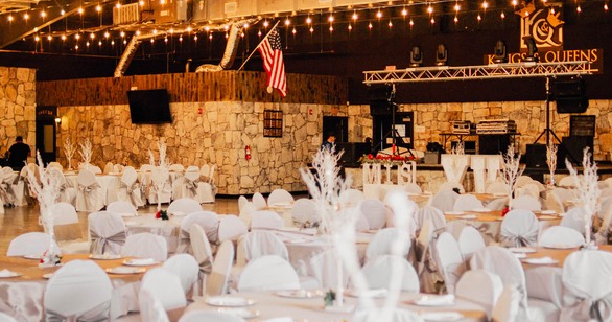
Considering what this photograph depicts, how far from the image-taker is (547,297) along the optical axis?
636cm

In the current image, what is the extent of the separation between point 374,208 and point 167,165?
8.00 meters

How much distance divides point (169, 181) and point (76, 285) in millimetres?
13070

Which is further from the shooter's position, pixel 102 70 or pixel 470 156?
pixel 102 70

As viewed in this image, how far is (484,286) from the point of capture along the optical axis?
16.7 feet

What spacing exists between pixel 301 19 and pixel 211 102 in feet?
8.65

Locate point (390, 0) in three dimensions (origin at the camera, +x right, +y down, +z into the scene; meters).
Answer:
(1.35, -2.57, 15.38)

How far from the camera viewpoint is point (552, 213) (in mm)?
10079

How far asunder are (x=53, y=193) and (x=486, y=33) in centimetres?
1465

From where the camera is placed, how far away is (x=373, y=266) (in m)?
5.76

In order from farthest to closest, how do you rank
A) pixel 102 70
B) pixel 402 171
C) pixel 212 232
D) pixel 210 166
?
pixel 102 70 → pixel 210 166 → pixel 402 171 → pixel 212 232

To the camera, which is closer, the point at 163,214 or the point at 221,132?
the point at 163,214

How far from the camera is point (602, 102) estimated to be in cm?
1952

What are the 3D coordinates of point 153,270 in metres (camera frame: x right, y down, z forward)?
(-0.83, 0.59, 5.18)

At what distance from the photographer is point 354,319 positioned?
387cm

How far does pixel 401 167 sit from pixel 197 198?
4.74m

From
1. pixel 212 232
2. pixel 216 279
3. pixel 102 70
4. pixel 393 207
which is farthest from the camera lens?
pixel 102 70

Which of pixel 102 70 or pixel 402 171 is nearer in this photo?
pixel 402 171

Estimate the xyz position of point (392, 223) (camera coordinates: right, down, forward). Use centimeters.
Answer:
(90, 65, 1006)

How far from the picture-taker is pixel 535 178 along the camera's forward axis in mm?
16350

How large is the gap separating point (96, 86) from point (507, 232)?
15992mm

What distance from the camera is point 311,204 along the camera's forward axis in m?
9.78

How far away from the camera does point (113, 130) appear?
2260 cm
